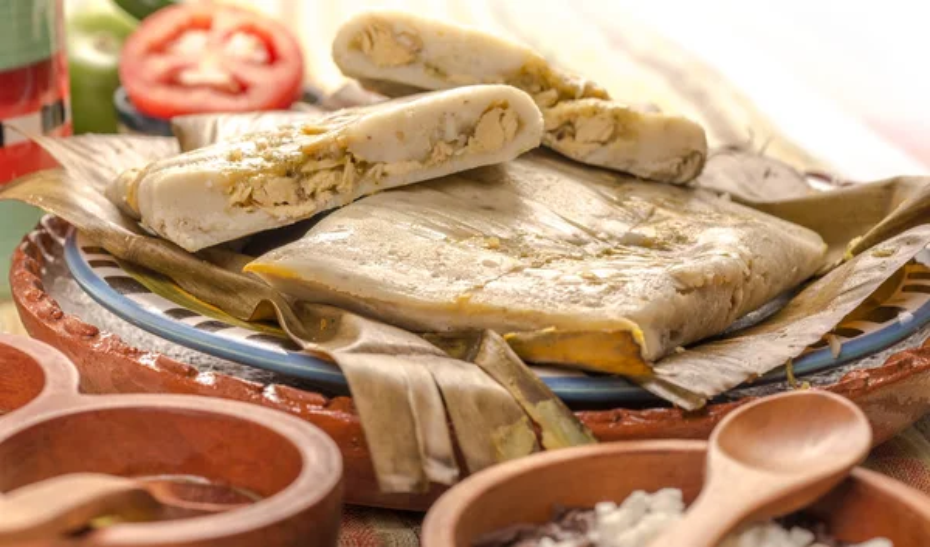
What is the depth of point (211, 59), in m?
0.85
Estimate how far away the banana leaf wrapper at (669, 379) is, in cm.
67.5
